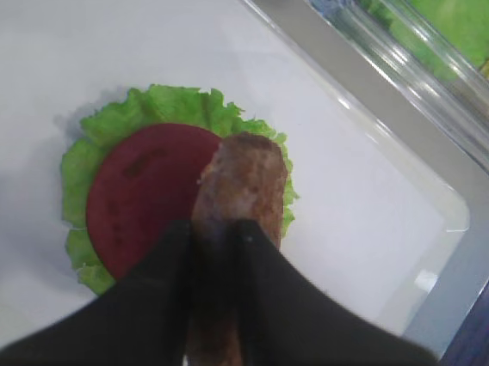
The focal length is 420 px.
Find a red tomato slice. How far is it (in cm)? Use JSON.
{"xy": [145, 191], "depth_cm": 19.6}
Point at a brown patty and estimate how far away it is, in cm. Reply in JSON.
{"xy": [234, 205], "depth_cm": 11.6}
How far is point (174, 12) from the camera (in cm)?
23.1
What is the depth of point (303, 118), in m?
0.25
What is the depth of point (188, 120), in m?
0.21
